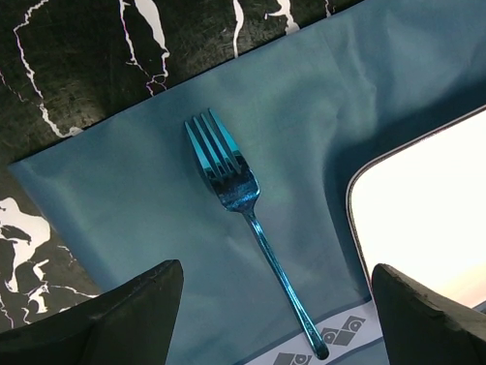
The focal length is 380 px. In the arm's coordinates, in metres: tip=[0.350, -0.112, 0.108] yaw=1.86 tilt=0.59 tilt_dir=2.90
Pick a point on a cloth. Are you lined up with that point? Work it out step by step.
Cloth: pixel (316, 103)
Spot straight below the gripper: (234, 208)
Offset right in the picture ≈ 0.054 m
Offset up in the picture ≈ 0.059 m
Picture right, in the arm's axes = (cos(yaw), sin(yaw)) = (cos(1.86), sin(1.86)) = (-0.285, 0.958)
Picture up, in the arm's axes = (-sin(yaw), cos(yaw)) = (-0.958, -0.285)
Move = offset right * picture right + offset up * picture up = 0.054 * (-0.285, 0.958) + 0.059 * (-0.958, -0.285) = (-0.072, 0.035) m
Goal = tip + move = (0.350, -0.112) + (-0.072, 0.035) = (0.278, -0.077) m
Distance to move = sqrt((-0.072)^2 + 0.035^2) = 0.080 m
Lined up (within 0.02 m)? 0.080 >= 0.02, so no
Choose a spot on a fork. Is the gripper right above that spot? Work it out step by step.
Fork: pixel (227, 171)
Spot straight below the gripper: (234, 208)
Offset right in the picture ≈ -0.002 m
Offset up in the picture ≈ 0.022 m
Picture right, in the arm's axes = (cos(yaw), sin(yaw)) = (cos(1.86), sin(1.86)) = (-0.285, 0.958)
Picture up, in the arm's axes = (-sin(yaw), cos(yaw)) = (-0.958, -0.285)
Move = offset right * picture right + offset up * picture up = -0.002 * (-0.285, 0.958) + 0.022 * (-0.958, -0.285) = (-0.021, -0.008) m
Goal = tip + move = (0.350, -0.112) + (-0.021, -0.008) = (0.329, -0.120) m
Distance to move = sqrt((-0.021)^2 + (-0.008)^2) = 0.022 m
Lined up (within 0.02 m)? 0.022 >= 0.02, so no
